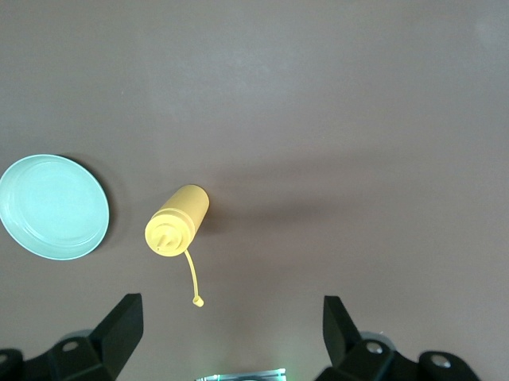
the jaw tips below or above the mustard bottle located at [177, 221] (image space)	below
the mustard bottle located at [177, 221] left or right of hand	left
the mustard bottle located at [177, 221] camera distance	41 centimeters
